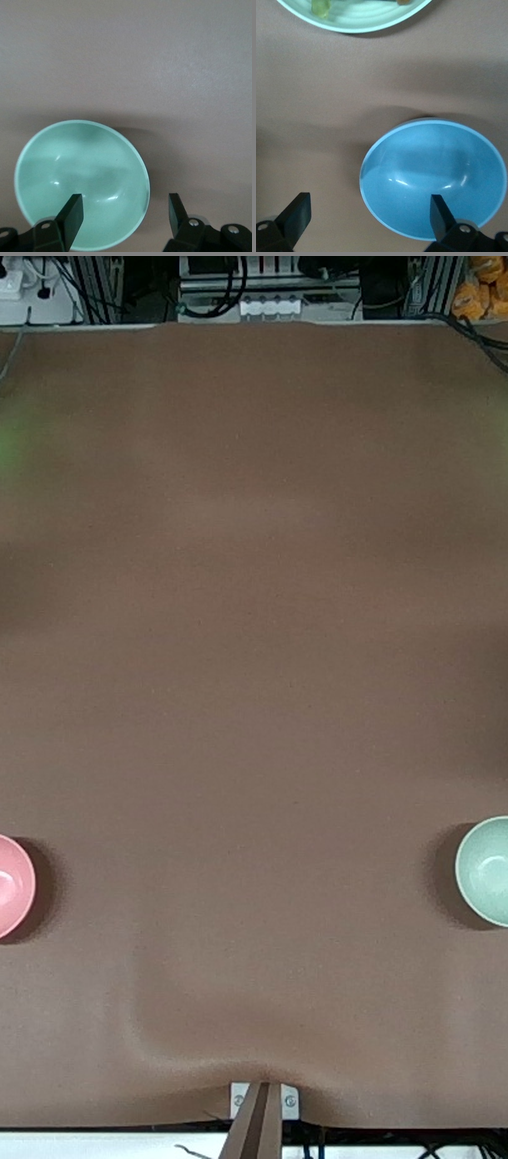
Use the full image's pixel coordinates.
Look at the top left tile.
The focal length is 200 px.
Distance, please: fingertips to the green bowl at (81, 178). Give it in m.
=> 0.104
